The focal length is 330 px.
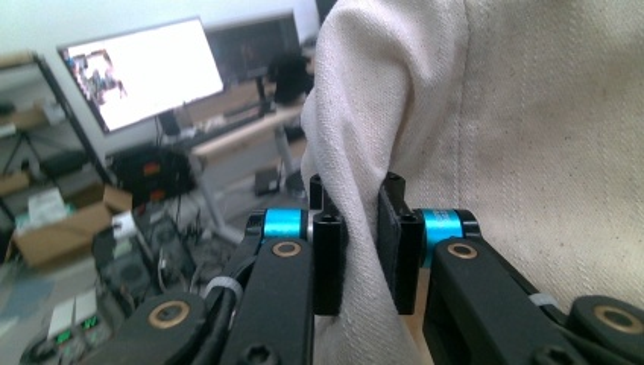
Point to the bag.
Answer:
(488, 114)

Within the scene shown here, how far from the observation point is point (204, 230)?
2100mm

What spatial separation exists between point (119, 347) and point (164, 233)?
5.783 feet

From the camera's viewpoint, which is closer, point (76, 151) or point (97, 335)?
point (97, 335)

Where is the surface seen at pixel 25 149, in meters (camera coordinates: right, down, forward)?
(-2.336, -0.256, 2.569)

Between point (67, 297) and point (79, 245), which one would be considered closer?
point (67, 297)

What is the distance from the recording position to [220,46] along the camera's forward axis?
1819 mm

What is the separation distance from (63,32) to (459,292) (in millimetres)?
3304

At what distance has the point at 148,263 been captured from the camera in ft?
4.753

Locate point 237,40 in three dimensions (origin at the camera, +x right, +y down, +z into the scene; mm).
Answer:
(-478, -801, 1853)

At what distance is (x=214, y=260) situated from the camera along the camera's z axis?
5.881 ft

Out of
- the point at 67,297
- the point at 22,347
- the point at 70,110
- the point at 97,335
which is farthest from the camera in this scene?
the point at 70,110

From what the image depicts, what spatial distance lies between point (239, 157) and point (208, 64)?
578 millimetres

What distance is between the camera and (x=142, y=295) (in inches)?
56.29

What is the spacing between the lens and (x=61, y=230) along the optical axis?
2.069 metres

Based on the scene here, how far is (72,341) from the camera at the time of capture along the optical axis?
1.350 meters

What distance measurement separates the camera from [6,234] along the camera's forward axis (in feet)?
7.772

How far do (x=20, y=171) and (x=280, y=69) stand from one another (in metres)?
2.182
